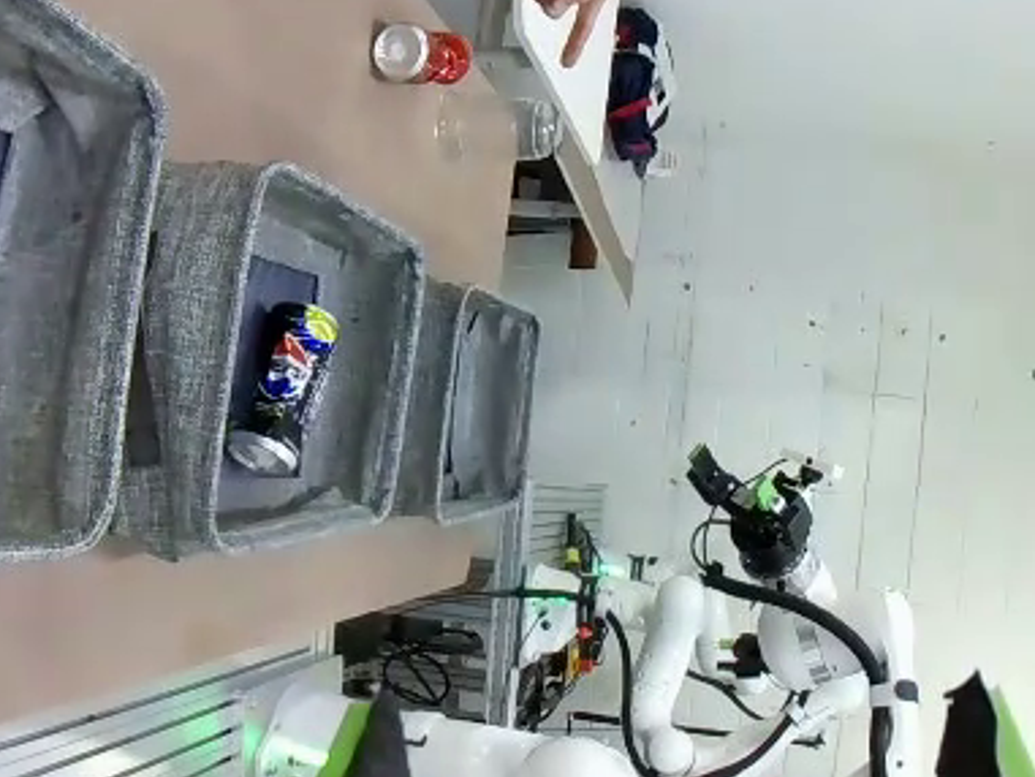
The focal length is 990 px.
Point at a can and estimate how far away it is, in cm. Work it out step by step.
Location: (267, 441)
Edge pixels: (257, 474), (306, 304)
Size in pixels = sqrt((306 - 257)**2 + (474 - 304)**2) = 177 px
Physical size ~ 12.2 cm
Depth = focal length * physical size / size in pixels = 990 * 12.2 / 177 = 68.2 cm
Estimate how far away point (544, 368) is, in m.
3.753
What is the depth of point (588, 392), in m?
3.712
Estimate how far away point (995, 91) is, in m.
2.867
